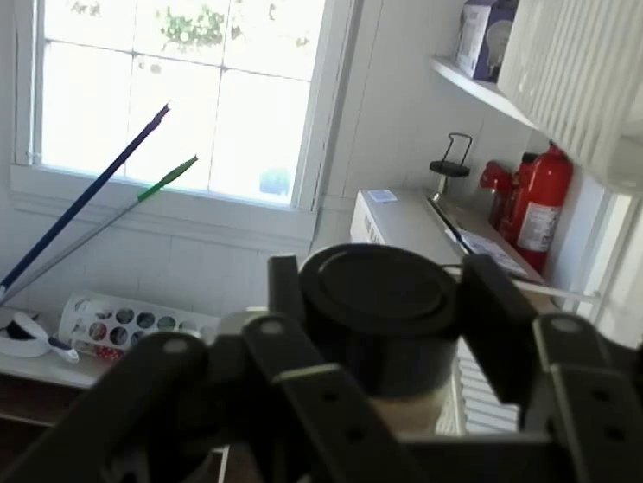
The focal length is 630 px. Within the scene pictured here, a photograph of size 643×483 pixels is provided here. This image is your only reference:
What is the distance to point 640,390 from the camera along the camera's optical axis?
0.385ft

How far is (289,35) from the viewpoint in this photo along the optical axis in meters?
1.455

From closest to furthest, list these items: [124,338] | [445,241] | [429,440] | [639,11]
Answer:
1. [429,440]
2. [639,11]
3. [445,241]
4. [124,338]

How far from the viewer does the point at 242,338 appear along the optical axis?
0.124 m

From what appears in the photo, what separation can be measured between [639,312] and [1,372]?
1.512m

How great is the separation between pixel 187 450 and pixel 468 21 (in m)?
1.284

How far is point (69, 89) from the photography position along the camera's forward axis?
4.955 ft

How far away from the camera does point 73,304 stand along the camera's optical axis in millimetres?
1613

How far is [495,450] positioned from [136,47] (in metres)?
1.528

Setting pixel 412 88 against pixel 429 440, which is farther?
pixel 412 88

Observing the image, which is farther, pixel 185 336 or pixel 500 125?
pixel 500 125

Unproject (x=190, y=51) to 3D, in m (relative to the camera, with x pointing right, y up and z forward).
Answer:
(-0.311, 0.450, 1.469)

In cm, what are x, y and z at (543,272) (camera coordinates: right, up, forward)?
(44.7, -6.1, 133.8)

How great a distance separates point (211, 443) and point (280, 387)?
2.9 centimetres

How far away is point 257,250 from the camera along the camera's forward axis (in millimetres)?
1644

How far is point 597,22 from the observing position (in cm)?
22.1

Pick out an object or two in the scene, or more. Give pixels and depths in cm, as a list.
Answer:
- black cap (378, 293): 16.1 cm

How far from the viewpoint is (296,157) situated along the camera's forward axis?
5.135 ft
